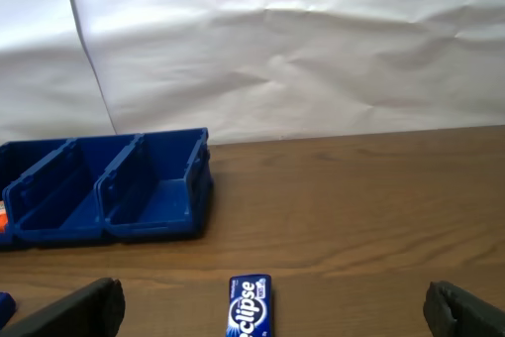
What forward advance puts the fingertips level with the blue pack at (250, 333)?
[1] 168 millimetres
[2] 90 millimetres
2
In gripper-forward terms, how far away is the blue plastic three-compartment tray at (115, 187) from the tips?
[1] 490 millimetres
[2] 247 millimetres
2
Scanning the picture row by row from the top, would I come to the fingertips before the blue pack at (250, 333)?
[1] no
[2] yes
2
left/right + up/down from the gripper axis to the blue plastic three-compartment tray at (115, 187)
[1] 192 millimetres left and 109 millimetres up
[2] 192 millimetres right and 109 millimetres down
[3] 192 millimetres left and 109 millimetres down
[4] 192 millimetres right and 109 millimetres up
3
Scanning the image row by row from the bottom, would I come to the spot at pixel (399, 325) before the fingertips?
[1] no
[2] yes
2
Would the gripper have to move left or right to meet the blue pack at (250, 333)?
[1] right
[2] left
2
